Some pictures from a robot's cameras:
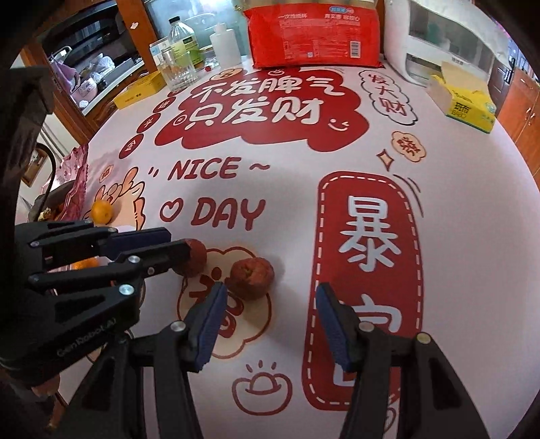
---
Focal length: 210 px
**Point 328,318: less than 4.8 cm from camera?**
no

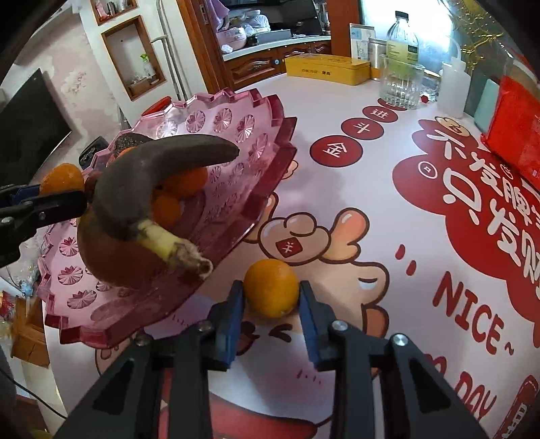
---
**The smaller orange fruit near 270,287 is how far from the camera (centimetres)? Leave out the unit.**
10.6

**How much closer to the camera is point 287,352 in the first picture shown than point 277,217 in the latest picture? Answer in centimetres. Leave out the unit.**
3.5

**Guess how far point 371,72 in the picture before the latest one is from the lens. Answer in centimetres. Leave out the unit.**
29.8

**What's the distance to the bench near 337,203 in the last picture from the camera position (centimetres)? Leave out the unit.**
16.2

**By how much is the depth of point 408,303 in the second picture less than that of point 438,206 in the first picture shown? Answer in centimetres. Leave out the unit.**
4.8

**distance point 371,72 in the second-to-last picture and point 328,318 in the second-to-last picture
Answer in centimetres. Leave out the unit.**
47.0

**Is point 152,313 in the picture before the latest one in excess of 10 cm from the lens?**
yes

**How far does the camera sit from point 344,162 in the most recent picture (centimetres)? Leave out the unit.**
18.8

